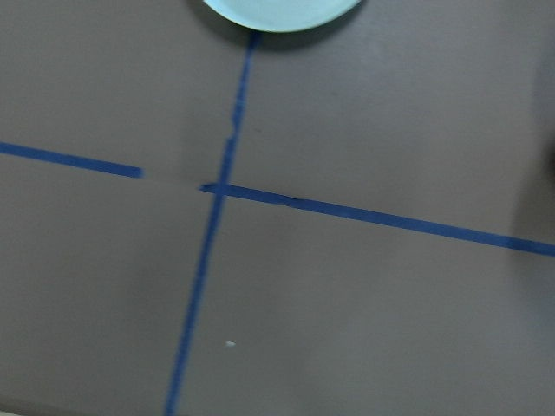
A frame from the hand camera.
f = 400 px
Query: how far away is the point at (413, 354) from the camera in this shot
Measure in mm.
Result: 346 millimeters
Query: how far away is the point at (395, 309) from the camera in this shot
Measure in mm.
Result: 347 millimeters
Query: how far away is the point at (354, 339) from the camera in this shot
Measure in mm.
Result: 348 millimeters
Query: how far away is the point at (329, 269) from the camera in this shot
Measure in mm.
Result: 350 millimeters
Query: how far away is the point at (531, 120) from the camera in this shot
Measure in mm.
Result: 348 millimeters
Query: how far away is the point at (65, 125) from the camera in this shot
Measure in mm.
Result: 361 millimeters
